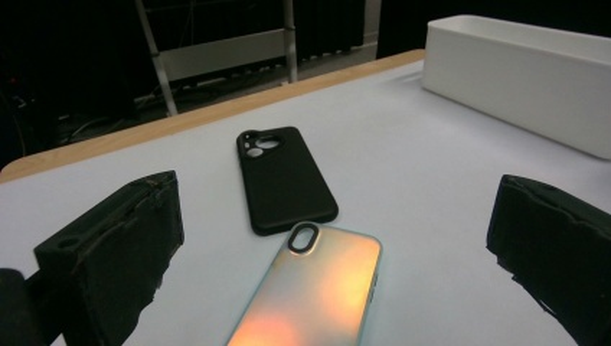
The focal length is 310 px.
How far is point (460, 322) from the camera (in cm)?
20.0
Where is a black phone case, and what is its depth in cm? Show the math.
Position in the image: (288, 198)
Endpoints: (243, 185), (318, 170)
Size in the image = √((318 - 243)² + (185 - 170)²) = 76 px
Real size ≈ 7.5 cm
Depth = focal length · real size / size in the image = 310 · 7.5 / 76 = 30.6 cm
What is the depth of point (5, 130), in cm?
109.6
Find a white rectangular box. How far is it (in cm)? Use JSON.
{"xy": [526, 72], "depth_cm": 35.5}
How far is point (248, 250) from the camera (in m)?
0.253
